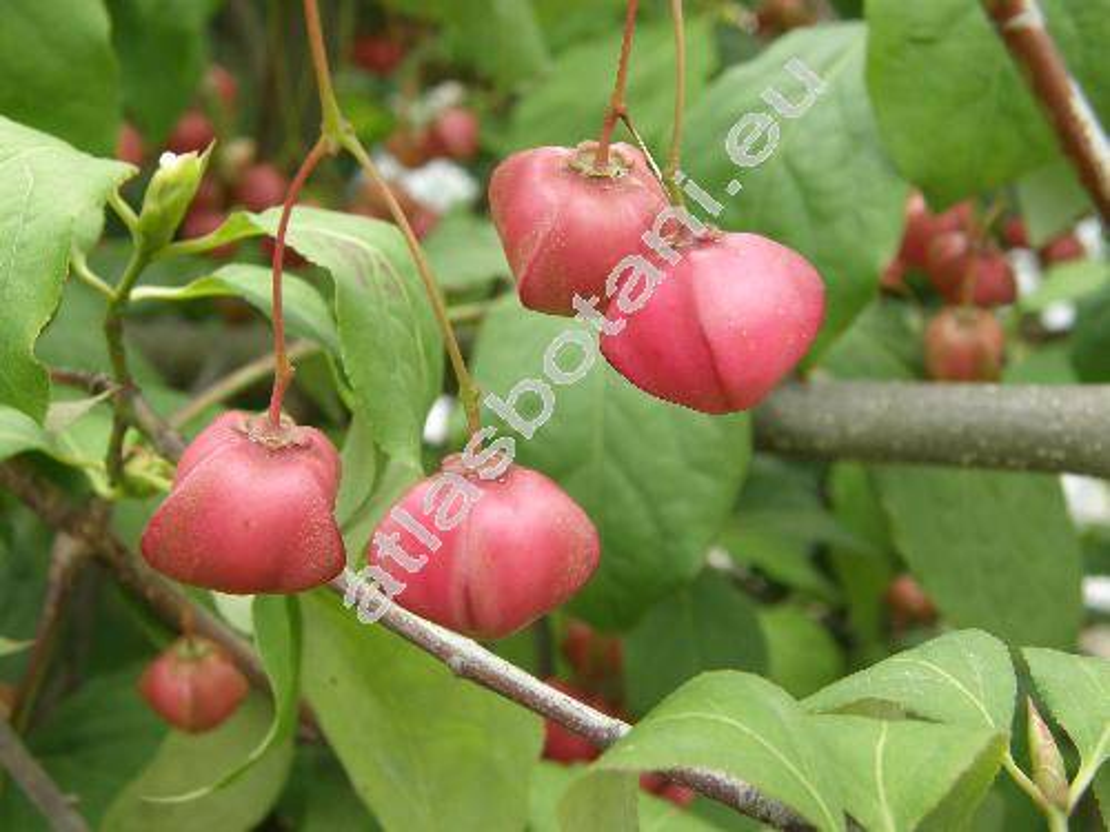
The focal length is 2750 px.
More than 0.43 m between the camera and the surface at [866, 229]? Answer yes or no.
No
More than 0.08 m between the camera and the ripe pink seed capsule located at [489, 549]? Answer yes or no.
Yes
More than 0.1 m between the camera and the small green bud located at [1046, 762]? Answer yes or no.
Yes
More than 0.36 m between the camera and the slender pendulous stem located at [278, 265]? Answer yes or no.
No
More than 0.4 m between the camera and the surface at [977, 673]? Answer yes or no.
No
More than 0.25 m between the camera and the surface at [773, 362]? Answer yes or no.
No
